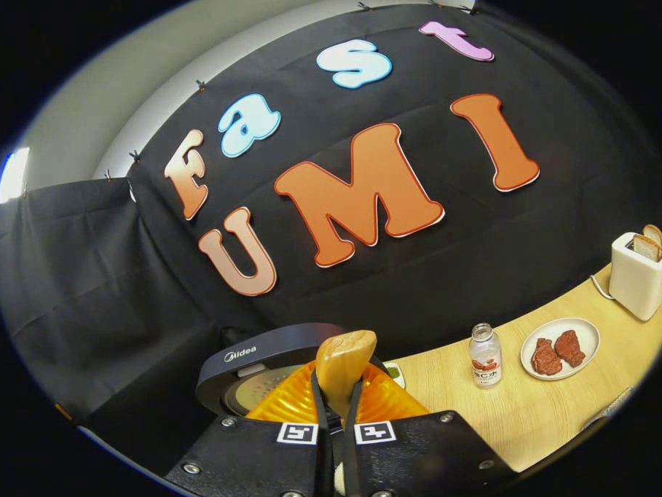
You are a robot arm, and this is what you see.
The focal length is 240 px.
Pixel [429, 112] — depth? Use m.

About 0.44 metres.

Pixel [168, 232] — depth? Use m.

About 0.82 metres.

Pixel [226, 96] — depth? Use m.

About 0.59 metres.

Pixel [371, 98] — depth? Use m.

About 0.47 metres.

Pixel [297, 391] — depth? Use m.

About 0.09 metres.

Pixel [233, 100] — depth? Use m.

About 0.58 metres.

